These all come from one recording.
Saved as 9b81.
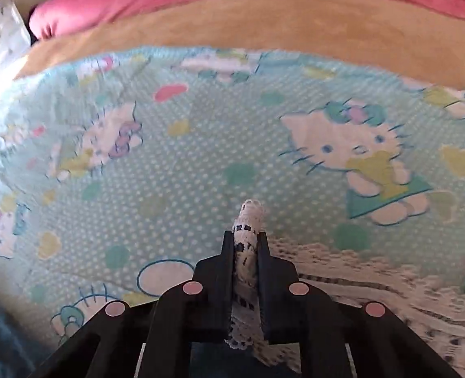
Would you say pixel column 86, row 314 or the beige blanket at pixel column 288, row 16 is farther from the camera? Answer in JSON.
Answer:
{"estimate": "beige blanket at pixel column 288, row 16"}
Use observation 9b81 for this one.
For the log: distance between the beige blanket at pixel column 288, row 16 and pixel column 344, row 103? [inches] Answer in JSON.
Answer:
{"estimate_in": 8.2}
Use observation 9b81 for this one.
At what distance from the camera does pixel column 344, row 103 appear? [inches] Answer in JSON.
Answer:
{"estimate_in": 7.2}
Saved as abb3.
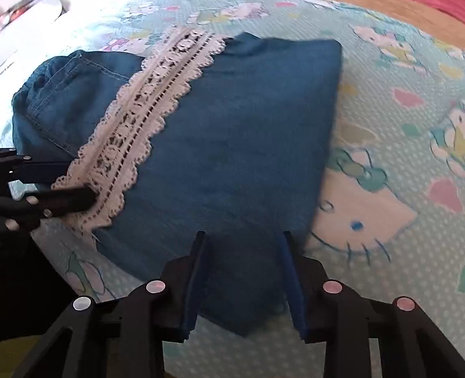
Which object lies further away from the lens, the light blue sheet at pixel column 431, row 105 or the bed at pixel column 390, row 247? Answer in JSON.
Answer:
{"estimate": "light blue sheet"}
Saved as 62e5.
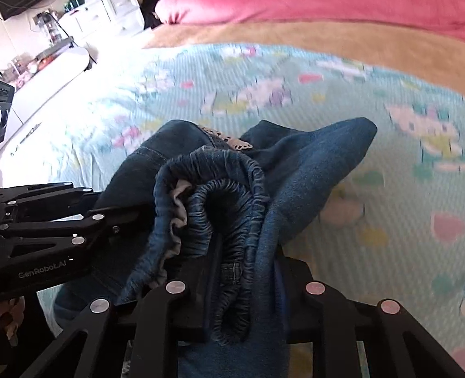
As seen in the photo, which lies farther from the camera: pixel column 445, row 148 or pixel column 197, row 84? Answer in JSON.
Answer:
{"estimate": "pixel column 197, row 84"}
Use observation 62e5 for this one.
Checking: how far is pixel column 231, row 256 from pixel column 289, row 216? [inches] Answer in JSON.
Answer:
{"estimate_in": 1.3}
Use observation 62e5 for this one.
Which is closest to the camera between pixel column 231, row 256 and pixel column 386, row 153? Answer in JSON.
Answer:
{"estimate": "pixel column 231, row 256"}
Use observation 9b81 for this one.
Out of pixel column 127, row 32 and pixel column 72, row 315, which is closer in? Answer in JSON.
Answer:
{"estimate": "pixel column 72, row 315"}
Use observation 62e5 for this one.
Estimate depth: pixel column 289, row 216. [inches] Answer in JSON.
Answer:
{"estimate_in": 4.4}
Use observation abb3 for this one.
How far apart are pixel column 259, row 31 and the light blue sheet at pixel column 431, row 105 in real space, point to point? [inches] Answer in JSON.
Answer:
{"estimate_in": 8.8}
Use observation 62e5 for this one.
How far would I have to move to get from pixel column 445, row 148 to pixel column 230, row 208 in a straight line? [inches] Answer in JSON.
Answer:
{"estimate_in": 9.4}
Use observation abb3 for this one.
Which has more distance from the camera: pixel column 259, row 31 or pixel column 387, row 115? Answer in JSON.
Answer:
{"estimate": "pixel column 259, row 31"}
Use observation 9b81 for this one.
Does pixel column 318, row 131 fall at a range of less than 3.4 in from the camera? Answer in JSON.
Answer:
{"estimate": false}
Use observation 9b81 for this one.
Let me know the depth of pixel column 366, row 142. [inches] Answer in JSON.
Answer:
{"estimate_in": 6.4}
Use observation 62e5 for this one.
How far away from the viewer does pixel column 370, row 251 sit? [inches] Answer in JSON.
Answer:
{"estimate_in": 6.2}
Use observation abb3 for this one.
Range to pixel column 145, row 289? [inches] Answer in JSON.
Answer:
{"estimate_in": 3.0}
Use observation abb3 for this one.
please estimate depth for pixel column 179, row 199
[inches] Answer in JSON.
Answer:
{"estimate_in": 5.6}
